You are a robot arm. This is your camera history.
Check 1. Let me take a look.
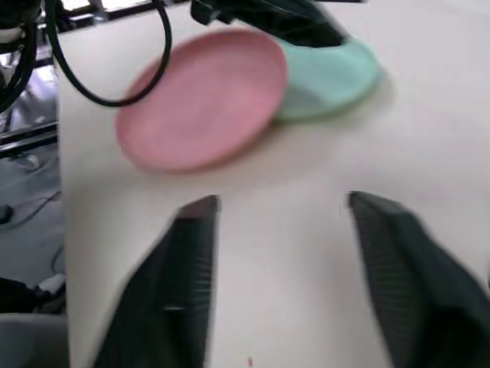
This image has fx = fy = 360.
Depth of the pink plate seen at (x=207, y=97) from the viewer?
Estimated at 38.3 centimetres.
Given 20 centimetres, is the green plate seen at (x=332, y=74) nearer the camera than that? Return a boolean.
False
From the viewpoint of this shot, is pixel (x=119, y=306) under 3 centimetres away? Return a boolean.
False
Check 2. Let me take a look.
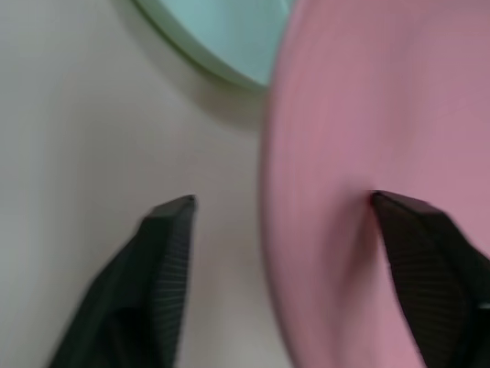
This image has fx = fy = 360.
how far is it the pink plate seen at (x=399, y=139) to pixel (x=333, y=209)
About 3.2 centimetres, straight-line.
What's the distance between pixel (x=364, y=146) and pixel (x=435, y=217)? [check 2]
Somewhere around 2.9 centimetres.
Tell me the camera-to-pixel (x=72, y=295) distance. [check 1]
The depth is 26.1 centimetres.
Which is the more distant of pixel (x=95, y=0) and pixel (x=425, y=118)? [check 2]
That's pixel (x=95, y=0).
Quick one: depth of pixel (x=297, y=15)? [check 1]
Depth: 17.8 centimetres.
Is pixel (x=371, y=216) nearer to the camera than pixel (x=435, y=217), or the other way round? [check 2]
Closer: pixel (x=435, y=217)
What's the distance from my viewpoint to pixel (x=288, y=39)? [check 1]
19.1 centimetres from the camera.
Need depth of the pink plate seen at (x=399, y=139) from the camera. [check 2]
10.6 centimetres.
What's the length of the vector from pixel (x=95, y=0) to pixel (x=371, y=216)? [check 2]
Estimated: 15.2 centimetres.
